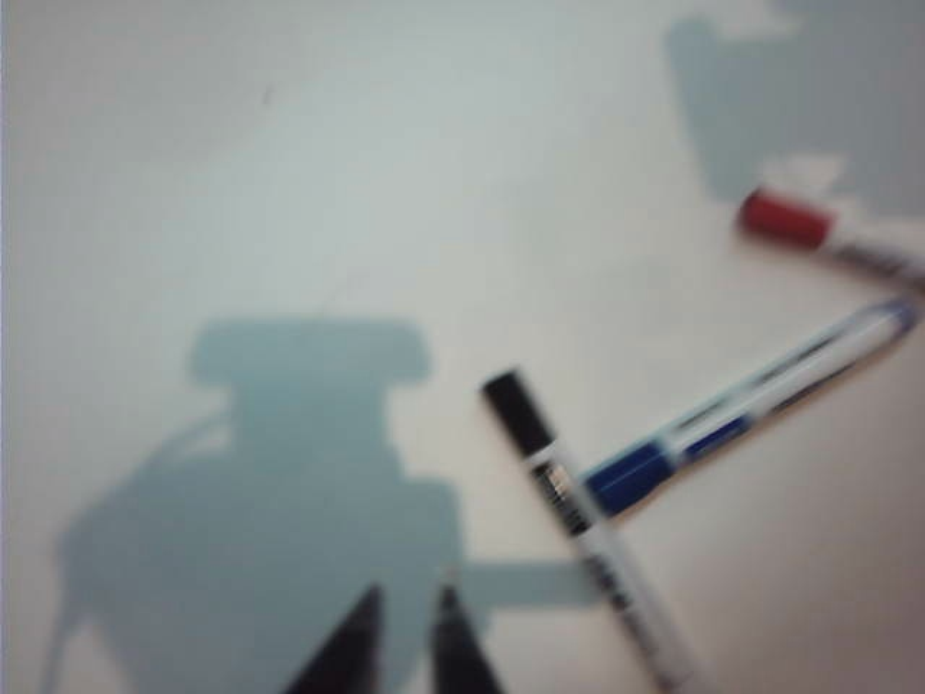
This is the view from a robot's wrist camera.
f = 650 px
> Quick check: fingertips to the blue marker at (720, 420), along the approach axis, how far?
13.4 centimetres
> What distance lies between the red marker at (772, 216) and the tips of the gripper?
22.6 centimetres
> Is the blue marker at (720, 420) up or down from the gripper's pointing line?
down
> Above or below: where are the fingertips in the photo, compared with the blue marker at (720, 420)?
below
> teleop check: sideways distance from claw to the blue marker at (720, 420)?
9.8 centimetres to the right
